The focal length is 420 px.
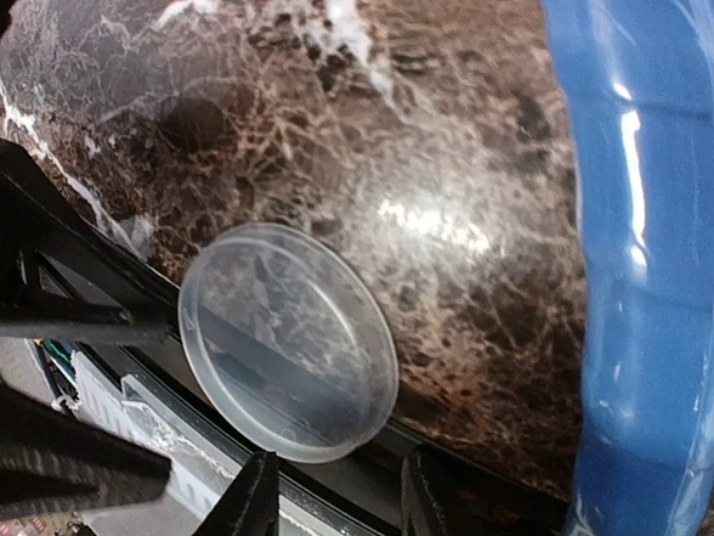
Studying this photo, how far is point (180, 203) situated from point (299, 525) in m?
0.114

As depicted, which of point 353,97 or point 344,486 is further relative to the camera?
point 344,486

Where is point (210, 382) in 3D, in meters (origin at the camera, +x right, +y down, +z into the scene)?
(-0.046, 0.036, 0.122)

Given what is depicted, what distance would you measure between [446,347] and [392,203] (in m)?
0.031

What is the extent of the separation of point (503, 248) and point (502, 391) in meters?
0.030

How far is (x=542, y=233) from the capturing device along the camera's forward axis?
0.067 m

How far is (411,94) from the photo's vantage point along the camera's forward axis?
0.071m

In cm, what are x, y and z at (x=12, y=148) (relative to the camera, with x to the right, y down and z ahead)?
(-10.1, -3.5, 9.0)

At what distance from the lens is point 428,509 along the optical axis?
0.074 meters

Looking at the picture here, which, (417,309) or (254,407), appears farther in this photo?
(254,407)

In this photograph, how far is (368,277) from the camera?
8.7 centimetres

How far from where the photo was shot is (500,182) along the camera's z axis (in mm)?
68

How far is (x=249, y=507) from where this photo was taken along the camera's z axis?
0.230ft

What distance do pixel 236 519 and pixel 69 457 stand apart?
3.3 centimetres

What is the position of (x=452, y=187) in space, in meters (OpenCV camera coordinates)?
(0.017, -0.014, 0.073)

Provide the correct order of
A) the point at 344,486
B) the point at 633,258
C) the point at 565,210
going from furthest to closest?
the point at 344,486, the point at 565,210, the point at 633,258

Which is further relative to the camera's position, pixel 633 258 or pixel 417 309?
pixel 417 309

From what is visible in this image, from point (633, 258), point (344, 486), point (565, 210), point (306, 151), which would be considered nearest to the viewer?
point (633, 258)

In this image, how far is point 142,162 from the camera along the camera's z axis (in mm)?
112

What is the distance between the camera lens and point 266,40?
0.264 ft

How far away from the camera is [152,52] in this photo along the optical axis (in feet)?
0.320

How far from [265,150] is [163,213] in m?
0.045

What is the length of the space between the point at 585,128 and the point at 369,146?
0.044 metres
